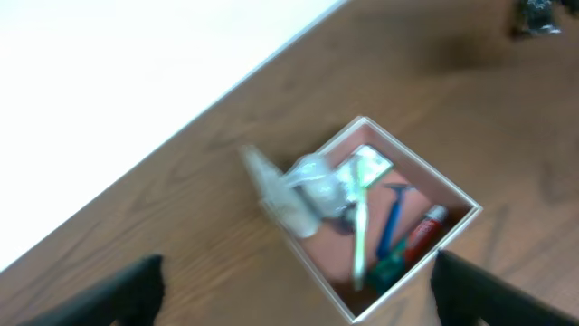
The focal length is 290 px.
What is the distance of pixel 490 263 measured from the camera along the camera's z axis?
37.4 centimetres

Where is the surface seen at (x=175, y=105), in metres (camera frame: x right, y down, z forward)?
(-0.239, -0.118, 0.598)

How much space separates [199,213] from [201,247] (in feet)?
0.213

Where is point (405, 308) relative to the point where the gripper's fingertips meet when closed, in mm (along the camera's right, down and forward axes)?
(149, 154, 284)

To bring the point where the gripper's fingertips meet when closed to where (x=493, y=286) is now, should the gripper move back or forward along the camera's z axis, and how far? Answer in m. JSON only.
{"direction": "back", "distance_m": 0.027}

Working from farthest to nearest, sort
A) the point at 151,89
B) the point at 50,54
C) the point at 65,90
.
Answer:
the point at 151,89
the point at 65,90
the point at 50,54

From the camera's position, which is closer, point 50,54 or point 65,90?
point 50,54

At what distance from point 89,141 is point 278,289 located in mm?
435

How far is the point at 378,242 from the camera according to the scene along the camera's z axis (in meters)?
0.422

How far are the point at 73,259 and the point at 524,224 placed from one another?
77.6 centimetres

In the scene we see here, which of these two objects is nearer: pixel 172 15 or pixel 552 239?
pixel 552 239

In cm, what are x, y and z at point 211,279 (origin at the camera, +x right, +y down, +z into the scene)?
(-13.2, 18.9, 47.7)

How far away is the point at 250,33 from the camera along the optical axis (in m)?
0.591

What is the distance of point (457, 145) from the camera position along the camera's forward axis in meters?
0.457

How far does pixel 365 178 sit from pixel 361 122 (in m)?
0.087

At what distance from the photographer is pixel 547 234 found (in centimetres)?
37.1

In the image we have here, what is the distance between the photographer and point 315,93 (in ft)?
1.931

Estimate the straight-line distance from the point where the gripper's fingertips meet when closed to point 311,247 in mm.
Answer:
367

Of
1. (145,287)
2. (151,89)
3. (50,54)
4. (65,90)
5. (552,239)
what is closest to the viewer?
(145,287)

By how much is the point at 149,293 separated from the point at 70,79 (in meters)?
0.509

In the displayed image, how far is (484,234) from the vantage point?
39.1cm

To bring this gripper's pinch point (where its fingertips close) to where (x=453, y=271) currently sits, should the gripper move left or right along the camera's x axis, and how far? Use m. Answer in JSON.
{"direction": "right", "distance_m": 0.047}

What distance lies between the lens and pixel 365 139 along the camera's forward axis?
460mm

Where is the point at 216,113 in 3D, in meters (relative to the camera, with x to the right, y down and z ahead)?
(-0.166, -0.109, 0.645)

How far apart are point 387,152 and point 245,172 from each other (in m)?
0.260

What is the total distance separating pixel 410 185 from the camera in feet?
1.456

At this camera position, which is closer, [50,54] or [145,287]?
[145,287]
